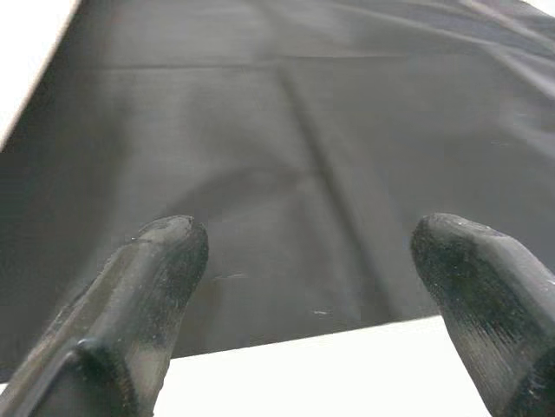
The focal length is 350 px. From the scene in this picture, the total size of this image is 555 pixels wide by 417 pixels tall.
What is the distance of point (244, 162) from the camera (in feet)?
0.733

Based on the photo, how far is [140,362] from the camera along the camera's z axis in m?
0.062

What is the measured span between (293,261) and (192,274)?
0.098m

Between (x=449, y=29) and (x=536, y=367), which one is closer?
(x=536, y=367)

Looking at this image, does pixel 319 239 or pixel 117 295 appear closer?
pixel 117 295

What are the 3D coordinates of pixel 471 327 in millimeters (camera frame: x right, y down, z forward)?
(40, 25, 75)

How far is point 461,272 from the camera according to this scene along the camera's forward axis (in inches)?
3.06

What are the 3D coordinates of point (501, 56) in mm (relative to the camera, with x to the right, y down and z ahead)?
(211, -144, 337)

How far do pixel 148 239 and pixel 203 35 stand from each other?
308mm

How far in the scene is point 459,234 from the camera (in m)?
0.081

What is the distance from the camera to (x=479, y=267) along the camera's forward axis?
0.235 ft

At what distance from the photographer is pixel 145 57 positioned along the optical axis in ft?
0.967

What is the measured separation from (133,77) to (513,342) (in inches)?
11.32

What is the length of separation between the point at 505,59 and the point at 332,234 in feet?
0.915

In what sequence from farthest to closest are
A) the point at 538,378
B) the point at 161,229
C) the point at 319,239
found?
the point at 319,239 > the point at 161,229 > the point at 538,378

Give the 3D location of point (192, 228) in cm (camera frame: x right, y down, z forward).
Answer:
(-2.2, 0.5, 8.9)

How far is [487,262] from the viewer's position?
0.070 meters

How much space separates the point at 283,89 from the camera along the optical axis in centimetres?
28.1

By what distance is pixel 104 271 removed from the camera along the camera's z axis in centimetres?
6.8

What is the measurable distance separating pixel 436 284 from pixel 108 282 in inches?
2.97

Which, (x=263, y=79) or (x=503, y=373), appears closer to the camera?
(x=503, y=373)

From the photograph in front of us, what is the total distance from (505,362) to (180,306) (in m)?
0.066

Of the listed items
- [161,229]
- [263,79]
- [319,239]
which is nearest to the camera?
[161,229]
